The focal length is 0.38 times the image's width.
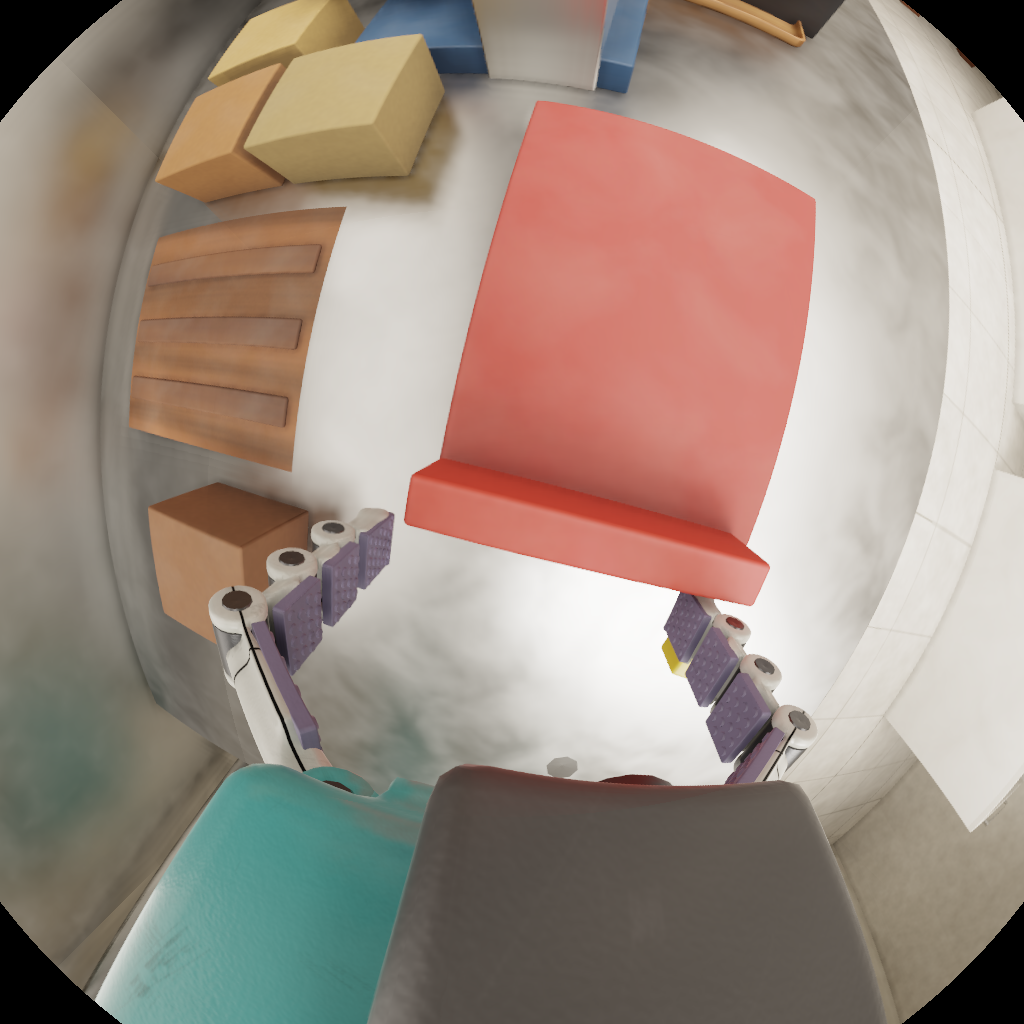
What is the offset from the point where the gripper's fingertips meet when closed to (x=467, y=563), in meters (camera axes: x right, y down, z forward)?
(-0.036, 0.006, 0.082)

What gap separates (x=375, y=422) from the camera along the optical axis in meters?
0.210

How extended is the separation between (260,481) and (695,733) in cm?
38.2

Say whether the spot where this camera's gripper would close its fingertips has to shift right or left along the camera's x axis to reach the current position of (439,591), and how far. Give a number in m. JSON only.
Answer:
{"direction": "left", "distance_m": 0.055}

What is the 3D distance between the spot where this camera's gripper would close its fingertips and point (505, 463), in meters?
0.045

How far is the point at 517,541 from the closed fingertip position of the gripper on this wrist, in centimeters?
3.1

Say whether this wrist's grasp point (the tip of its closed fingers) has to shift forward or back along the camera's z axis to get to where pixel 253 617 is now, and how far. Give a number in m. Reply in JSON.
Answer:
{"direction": "back", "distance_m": 0.077}

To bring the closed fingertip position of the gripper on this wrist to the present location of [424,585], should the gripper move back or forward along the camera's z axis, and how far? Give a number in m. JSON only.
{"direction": "forward", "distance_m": 0.089}

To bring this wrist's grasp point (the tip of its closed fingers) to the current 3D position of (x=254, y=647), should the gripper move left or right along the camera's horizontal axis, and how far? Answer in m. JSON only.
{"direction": "left", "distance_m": 0.062}

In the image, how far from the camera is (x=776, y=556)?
21.2 cm

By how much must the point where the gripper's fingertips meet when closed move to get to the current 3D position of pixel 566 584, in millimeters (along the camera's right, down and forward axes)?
(23, 19, 81)

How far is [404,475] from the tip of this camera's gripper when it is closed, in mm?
110

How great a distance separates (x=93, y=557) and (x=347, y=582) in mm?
429

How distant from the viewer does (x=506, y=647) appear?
244 millimetres

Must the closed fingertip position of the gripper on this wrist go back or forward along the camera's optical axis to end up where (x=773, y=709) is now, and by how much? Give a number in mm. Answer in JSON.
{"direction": "back", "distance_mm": 67}

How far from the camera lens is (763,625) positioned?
226 millimetres

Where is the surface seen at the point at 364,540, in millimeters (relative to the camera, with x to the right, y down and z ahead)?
(-49, 9, 122)

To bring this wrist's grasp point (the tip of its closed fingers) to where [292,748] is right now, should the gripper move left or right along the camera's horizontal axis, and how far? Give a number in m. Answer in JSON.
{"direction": "left", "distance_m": 0.048}

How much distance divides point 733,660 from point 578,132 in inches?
8.28

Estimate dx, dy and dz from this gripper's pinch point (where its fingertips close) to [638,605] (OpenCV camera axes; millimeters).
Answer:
(69, 34, 81)
